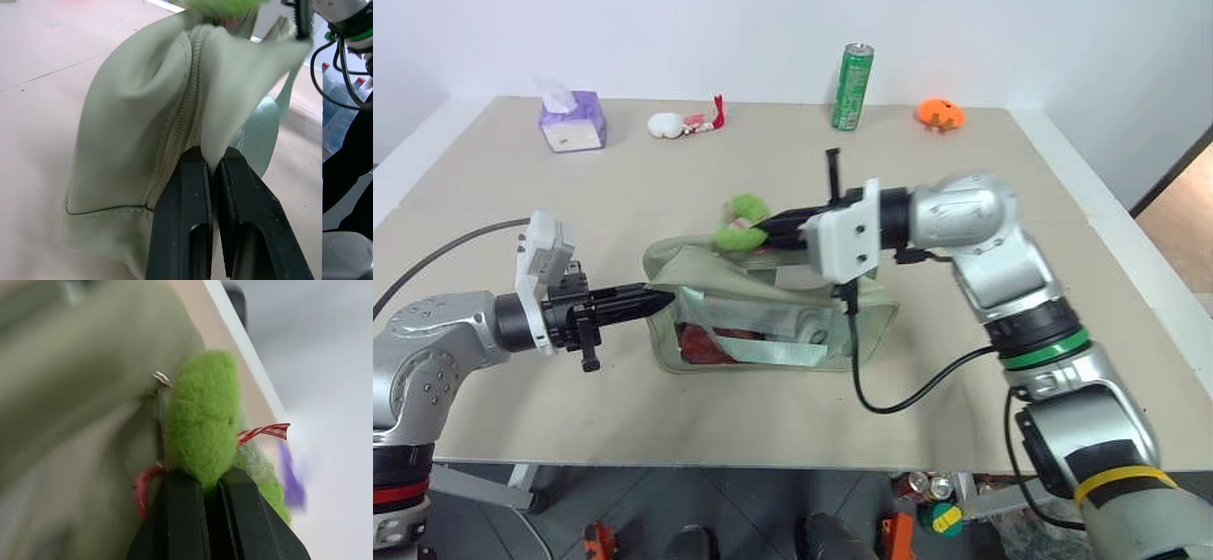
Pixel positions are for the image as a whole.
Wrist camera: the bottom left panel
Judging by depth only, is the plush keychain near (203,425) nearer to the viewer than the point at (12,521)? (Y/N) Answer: Y
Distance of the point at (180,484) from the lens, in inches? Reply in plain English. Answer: The point at (180,484) has a depth from the camera of 3.1 in.
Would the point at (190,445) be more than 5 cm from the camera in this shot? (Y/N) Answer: Y
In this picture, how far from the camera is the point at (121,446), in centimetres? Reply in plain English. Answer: The estimated depth of the point at (121,446) from the camera is 10.5 cm.
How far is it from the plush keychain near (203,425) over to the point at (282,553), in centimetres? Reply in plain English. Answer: Between the plush keychain near (203,425) and the point at (282,553), the distance is 3.2 cm.
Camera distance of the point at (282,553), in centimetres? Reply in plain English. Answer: Along the camera's viewing axis, the point at (282,553) is 6.6 cm out.
